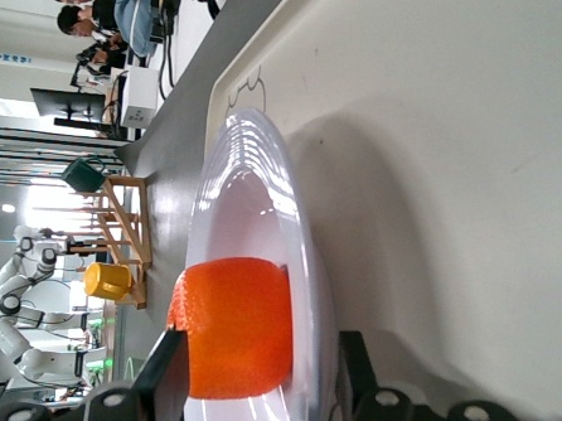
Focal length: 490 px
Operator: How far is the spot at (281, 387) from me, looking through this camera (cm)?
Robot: 24.1
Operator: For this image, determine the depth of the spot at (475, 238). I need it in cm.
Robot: 13.5
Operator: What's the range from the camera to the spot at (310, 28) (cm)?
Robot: 24.9
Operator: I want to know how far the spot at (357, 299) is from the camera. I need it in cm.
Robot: 19.2
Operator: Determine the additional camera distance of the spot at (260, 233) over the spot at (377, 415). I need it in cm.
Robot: 16.8
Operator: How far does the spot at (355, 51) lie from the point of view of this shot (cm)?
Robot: 20.3
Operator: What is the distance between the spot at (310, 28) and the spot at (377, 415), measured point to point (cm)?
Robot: 19.7
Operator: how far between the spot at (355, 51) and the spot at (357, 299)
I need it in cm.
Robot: 10.3
